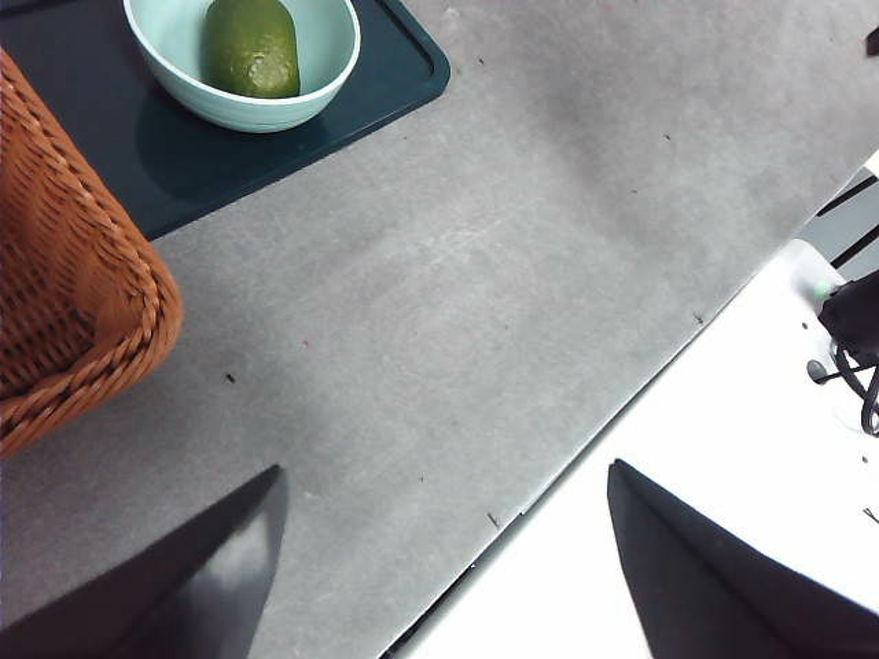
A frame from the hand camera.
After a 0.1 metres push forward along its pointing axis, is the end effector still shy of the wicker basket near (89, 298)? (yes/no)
Yes.
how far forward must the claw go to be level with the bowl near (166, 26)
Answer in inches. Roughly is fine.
Roughly 11 inches.
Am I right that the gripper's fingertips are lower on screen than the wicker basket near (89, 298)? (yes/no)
Yes.
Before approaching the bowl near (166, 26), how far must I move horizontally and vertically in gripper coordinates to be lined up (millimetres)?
161 millimetres to the left, 108 millimetres up.
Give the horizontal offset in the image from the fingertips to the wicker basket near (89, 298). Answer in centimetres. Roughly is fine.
17 centimetres to the left.
